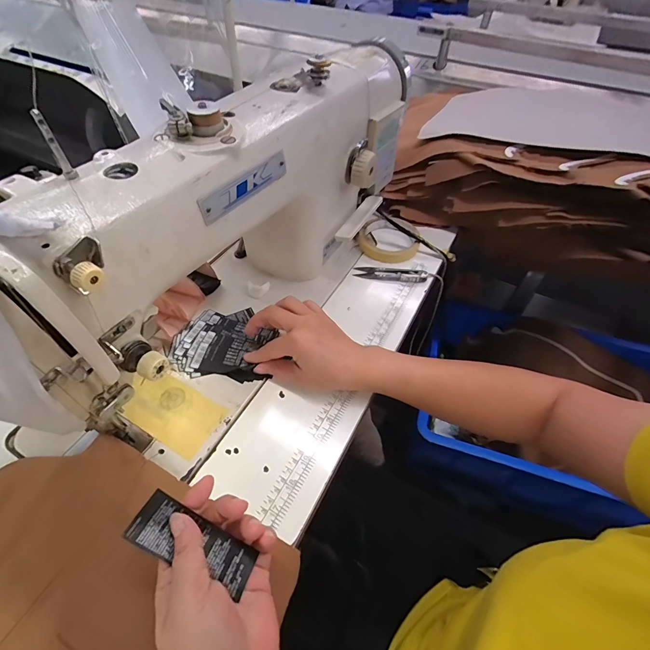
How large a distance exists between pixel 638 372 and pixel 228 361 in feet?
2.725

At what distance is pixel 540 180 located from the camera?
46.0 centimetres

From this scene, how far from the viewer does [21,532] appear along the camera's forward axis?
0.280m

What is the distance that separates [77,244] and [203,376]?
21.6 centimetres

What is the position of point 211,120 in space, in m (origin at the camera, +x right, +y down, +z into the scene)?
(-0.089, -0.159, 0.270)

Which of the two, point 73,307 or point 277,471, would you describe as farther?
point 277,471

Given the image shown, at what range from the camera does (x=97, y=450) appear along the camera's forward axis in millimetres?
320

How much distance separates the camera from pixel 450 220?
1.796 feet

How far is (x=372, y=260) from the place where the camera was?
51.2 centimetres

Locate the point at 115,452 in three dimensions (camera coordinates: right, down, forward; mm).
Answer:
(-194, 118, 320)

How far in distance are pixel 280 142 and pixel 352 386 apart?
9.45 inches

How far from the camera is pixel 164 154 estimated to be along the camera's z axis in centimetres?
25.1

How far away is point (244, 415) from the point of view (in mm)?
360

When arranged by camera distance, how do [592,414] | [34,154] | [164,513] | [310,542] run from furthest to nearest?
[34,154] > [310,542] > [592,414] > [164,513]

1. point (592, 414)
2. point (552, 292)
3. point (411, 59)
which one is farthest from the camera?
point (552, 292)

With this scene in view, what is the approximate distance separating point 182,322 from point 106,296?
8.40 inches

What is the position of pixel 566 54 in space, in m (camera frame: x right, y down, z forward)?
(0.469, -0.527, 0.674)

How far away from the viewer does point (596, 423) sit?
0.291 m

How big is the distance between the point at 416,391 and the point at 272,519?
0.584 feet

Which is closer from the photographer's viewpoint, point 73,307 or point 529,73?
point 73,307

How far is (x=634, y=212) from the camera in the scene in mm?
428

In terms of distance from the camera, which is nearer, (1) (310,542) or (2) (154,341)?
(2) (154,341)

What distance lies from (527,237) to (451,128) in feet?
2.103
